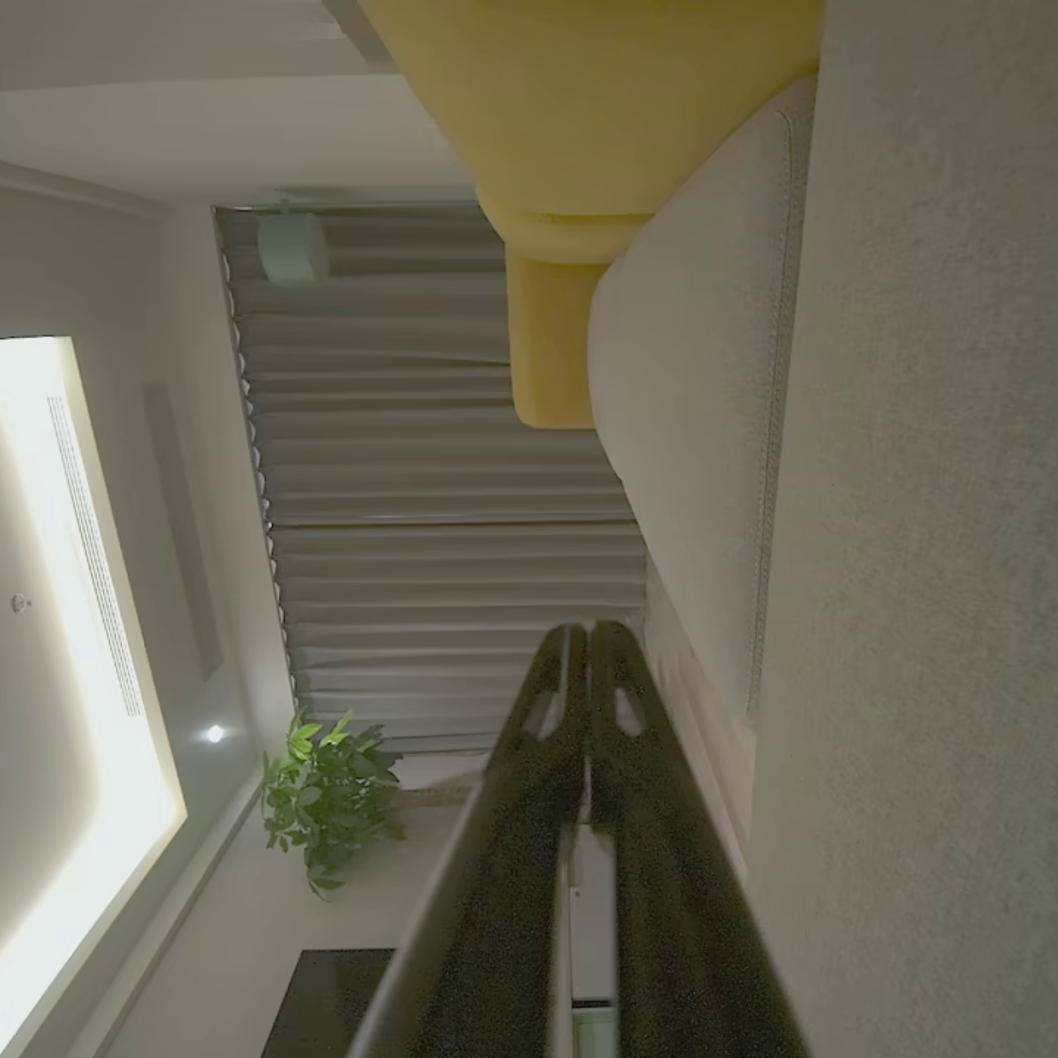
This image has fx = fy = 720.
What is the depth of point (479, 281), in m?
3.49
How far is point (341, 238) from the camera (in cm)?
341.1
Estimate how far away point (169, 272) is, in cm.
340.2
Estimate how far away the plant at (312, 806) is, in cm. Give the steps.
Real span ≈ 74.1 cm
Edge pixels: (269, 840), (386, 750)
Apparent span = √((386 - 269)² + (840 - 750)²) = 148 px
Depth = focal length · real span / apparent span = 720 · 74.1 / 148 = 360.5 cm
